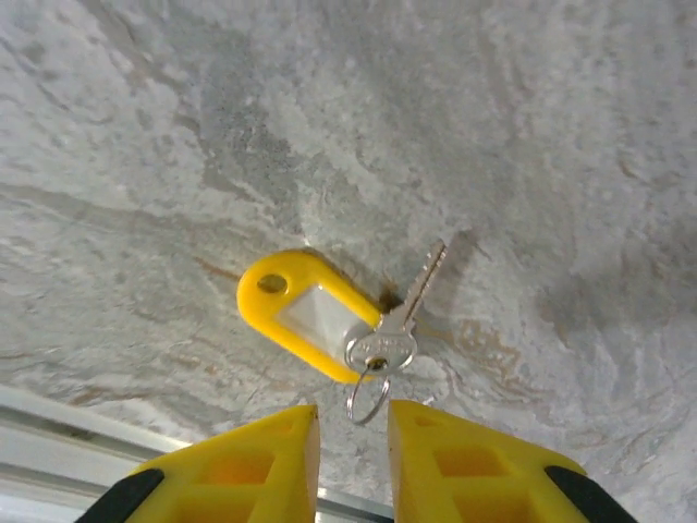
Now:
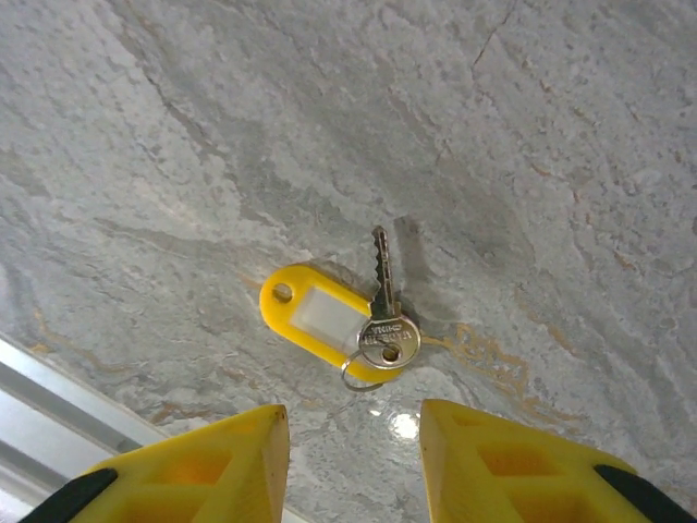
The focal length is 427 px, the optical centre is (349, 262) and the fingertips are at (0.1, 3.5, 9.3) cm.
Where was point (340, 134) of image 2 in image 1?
[383, 80]
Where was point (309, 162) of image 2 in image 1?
[325, 118]
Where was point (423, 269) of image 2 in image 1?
[447, 267]
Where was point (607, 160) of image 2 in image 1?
out of view
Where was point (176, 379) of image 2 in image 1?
[104, 365]
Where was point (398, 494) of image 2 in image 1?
[358, 446]
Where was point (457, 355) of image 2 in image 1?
[455, 346]
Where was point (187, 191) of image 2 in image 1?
[109, 137]
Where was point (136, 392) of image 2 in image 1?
[45, 378]
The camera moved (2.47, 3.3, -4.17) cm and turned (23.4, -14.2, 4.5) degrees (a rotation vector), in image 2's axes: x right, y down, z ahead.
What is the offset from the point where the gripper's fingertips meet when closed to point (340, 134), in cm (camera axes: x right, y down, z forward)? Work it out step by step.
Match in image 1: (383, 80)
Lens distortion: small
Without the rotation = (383, 80) rotated by (-23.4, 14.2, -4.5) degrees = (480, 255)
Disparity in x = 480 − 340 = 140 px
Pixels from centre = 480 − 349 = 131 px
Depth = (focal length × move right − pixels from centre × move ahead) / disparity = (427 × 2.47 − 131 × (-4.17)) / 140 = (1054.69 − (-546.27)) / 140 = 1600.96 / 140 = 11.4 cm
Right of the camera = (x − centre x) × depth / focal length = (340 − 349) × 11.4 / 427 = -0.2 cm
Down from the camera = (y − centre y) × depth / focal length = (134 − 262) × 11.4 / 427 = -3.4 cm
Offset = (right, down, depth) − fingertips = (-0.2, -3.4, 11.4) − (0.1, 3.5, 9.3) = (-0.3, -6.9, 2.1) cm
Between the fingers? no
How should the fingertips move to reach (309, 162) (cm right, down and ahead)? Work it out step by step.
Match in image 1: (325, 118)
Lens distortion: small
Without the rotation = (325, 118) rotated by (-23.4, 14.2, -4.5) degrees = (428, 296)
Disparity in y = 296 − 162 = 134 px
Pixels from centre = 296 − 262 = 34 px
Depth = (focal length × move down − pixels from centre × move ahead) / disparity = (427 × 3.3 − 34 × (-4.17)) / 134 = (1409.1 − (-141.78)) / 134 = 1550.88 / 134 = 11.6 cm
Right of the camera = (x − centre x) × depth / focal length = (309 − 349) × 11.6 / 427 = -1.1 cm
Down from the camera = (y − centre y) × depth / focal length = (162 − 262) × 11.6 / 427 = -2.7 cm
Offset = (right, down, depth) − fingertips = (-1.1, -2.7, 11.6) − (0.1, 3.5, 9.3) = (-1.2, -6.2, 2.3) cm
Between the fingers? no
